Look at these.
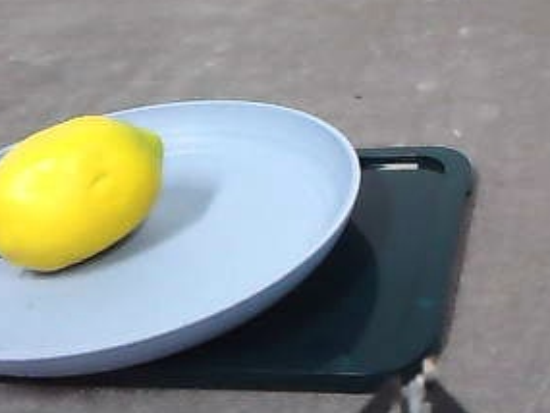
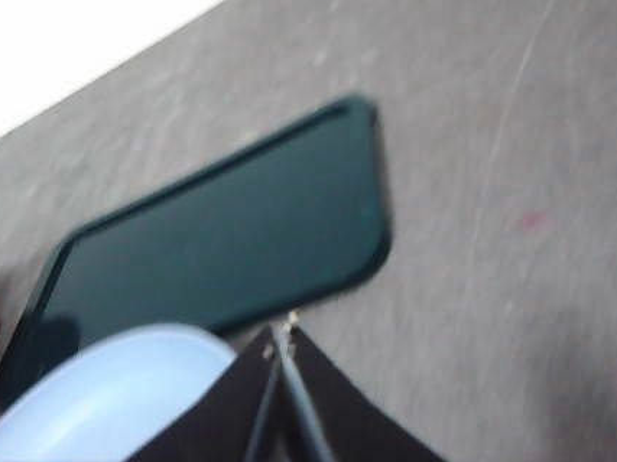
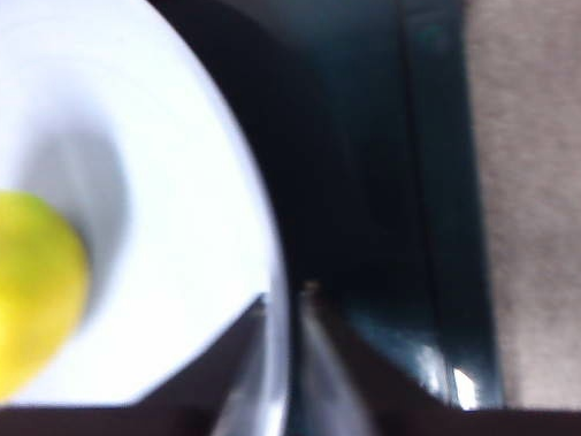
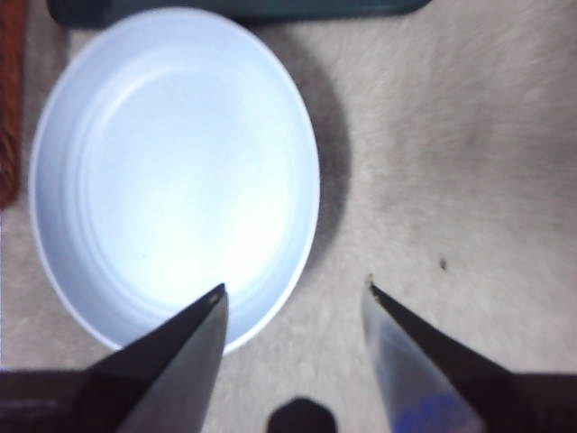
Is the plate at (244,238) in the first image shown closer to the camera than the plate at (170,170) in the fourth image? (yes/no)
no
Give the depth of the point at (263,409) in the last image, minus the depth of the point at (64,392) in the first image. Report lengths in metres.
-0.094 m
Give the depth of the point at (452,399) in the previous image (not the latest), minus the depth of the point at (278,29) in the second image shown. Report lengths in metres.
-0.445 m
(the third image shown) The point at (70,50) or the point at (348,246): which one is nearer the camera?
the point at (348,246)
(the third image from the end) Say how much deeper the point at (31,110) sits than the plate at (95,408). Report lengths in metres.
0.514 m
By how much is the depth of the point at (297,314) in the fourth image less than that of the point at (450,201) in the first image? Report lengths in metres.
0.147 m
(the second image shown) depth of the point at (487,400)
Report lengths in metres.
0.231 m
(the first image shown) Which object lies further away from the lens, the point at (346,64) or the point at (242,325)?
the point at (346,64)
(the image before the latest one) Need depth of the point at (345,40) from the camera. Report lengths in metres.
0.126 m
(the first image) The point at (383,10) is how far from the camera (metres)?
0.617 m
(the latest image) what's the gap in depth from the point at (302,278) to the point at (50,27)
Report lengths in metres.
0.073 m
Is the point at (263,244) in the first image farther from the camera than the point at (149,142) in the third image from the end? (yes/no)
no
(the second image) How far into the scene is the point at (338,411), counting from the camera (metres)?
0.094 m
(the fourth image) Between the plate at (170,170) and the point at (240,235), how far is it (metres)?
0.066 m
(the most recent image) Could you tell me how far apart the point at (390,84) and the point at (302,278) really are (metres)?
0.118 m
